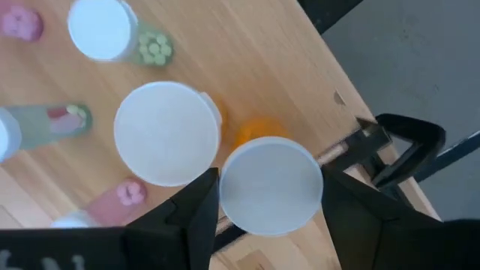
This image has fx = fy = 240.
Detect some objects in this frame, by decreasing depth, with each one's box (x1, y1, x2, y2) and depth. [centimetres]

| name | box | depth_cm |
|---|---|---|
| pink bottle | [52, 178, 146, 228] | 34.4 |
| pink flower-shaped object | [116, 181, 146, 206] | 33.8 |
| pink flower-shaped object | [2, 5, 43, 41] | 29.4 |

